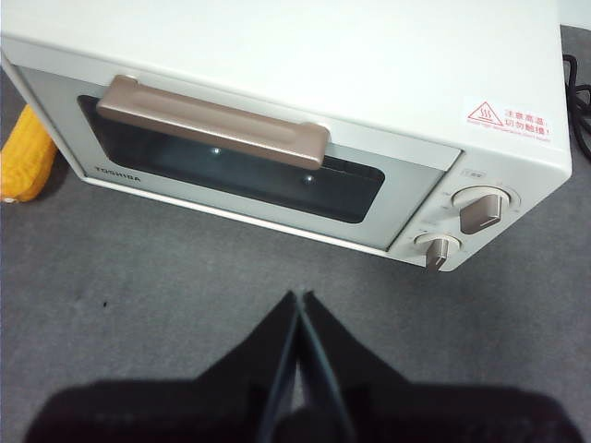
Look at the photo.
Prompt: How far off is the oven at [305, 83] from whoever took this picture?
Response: 0.244 meters

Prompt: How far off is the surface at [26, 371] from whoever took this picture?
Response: 0.339 meters

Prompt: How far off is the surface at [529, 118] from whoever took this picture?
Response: 0.252 meters

